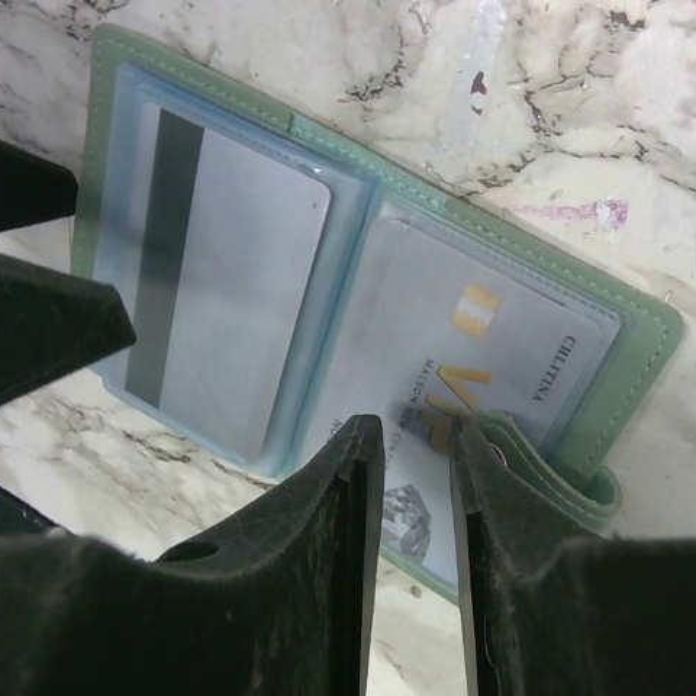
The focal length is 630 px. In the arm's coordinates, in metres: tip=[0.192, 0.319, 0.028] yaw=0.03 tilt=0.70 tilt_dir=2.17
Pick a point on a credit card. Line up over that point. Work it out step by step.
Credit card: at (470, 337)
Where the gripper would land: (433, 415)
Error right in the image ≈ 0.010 m
Error up in the image ≈ 0.022 m
Image right, in the arm's axes = (cos(yaw), sin(yaw)) = (cos(0.03), sin(0.03)) = (1.000, 0.030)
Image up, in the arm's axes = (-sin(yaw), cos(yaw)) = (-0.030, 1.000)
Move = error right × image right + error up × image up = 0.010 × (1.000, 0.030) + 0.022 × (-0.030, 1.000) = (0.009, 0.022) m
New position = tip + move = (0.192, 0.319) + (0.009, 0.022) = (0.201, 0.341) m
Distance to move = √(0.009² + 0.022²) = 0.024 m
Lined up to begin with (within 0.02 m)? 0.024 ≥ 0.02, so no
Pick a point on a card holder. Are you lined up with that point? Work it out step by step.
Card holder: at (337, 296)
Where the gripper would land: (433, 415)
Error right in the image ≈ -0.025 m
Error up in the image ≈ 0.029 m
Image right, in the arm's axes = (cos(yaw), sin(yaw)) = (cos(0.03), sin(0.03)) = (1.000, 0.030)
Image up, in the arm's axes = (-sin(yaw), cos(yaw)) = (-0.030, 1.000)
Move = error right × image right + error up × image up = -0.025 × (1.000, 0.030) + 0.029 × (-0.030, 1.000) = (-0.026, 0.028) m
New position = tip + move = (0.192, 0.319) + (-0.026, 0.028) = (0.166, 0.347) m
Distance to move = √((-0.026)² + 0.028²) = 0.038 m
Lined up (within 0.02 m)? 0.038 ≥ 0.02, so no
